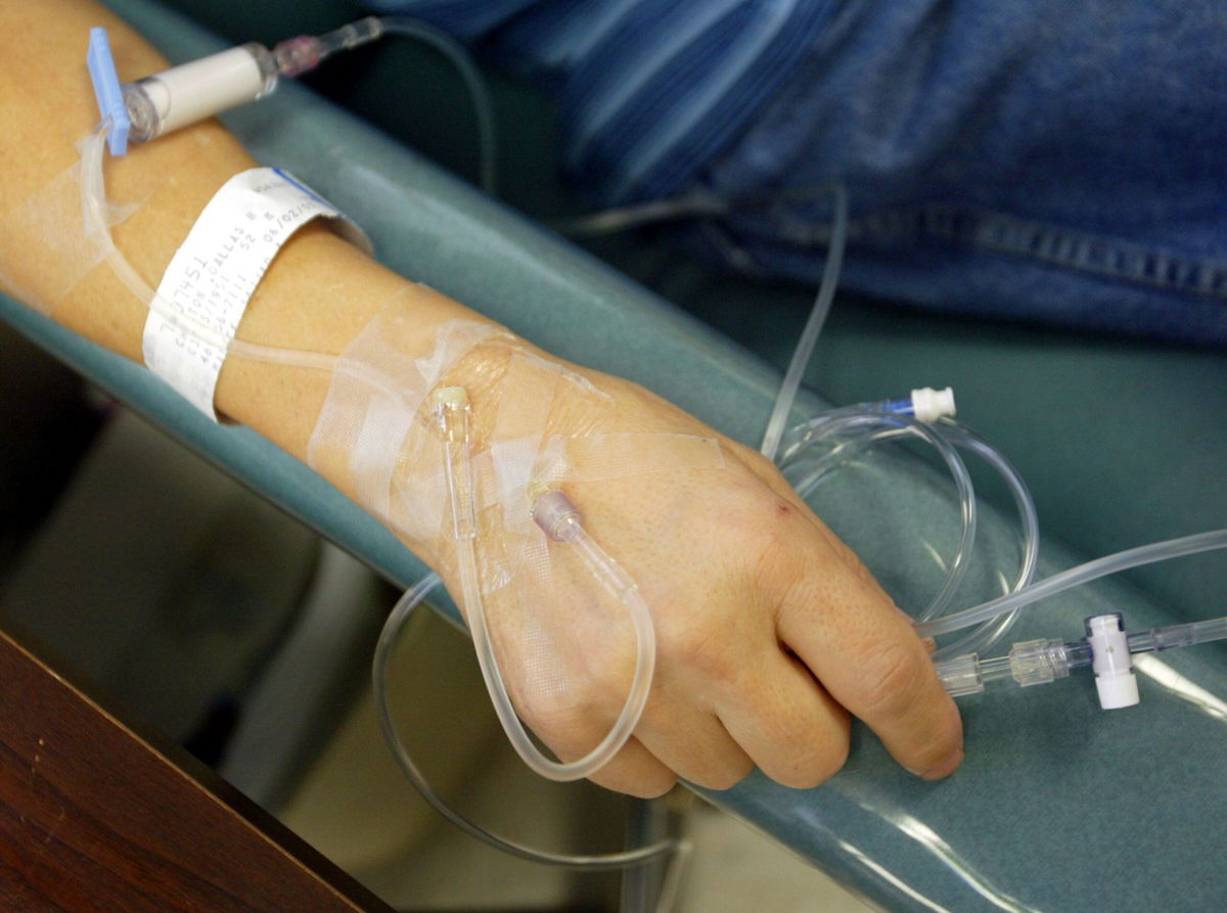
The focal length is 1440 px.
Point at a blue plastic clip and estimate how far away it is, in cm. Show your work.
Pixel: (108, 90)
Edges: (94, 28), (122, 153)
Span in the image = √((122 − 94)² + (153 − 28)²) = 128 px
Actual span ≈ 3.4 cm
Depth = focal length × actual span ÷ span in the image = 1440 × 3.4 ÷ 128 = 38.2 cm
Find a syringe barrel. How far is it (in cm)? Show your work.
Pixel: (198, 90)
Edges: (129, 116), (275, 61)
Span in the image = √((275 − 129)² + (116 − 61)²) = 156 px
Actual span ≈ 4.4 cm
Depth = focal length × actual span ÷ span in the image = 1440 × 4.4 ÷ 156 = 40.6 cm
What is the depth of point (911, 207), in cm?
49.8
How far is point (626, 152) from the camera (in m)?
0.49
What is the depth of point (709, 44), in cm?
45.1
